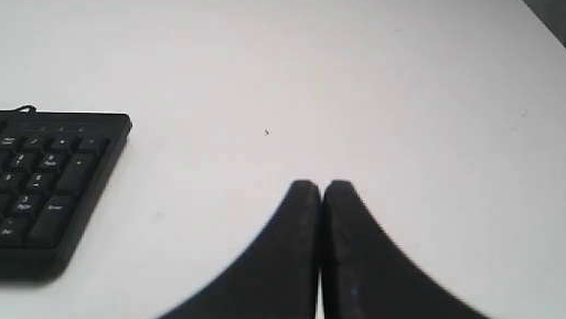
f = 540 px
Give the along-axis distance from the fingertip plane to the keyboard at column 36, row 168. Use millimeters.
Approx. 221 mm
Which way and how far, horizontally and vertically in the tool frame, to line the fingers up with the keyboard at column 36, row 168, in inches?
7.1 in left, 3.8 in down
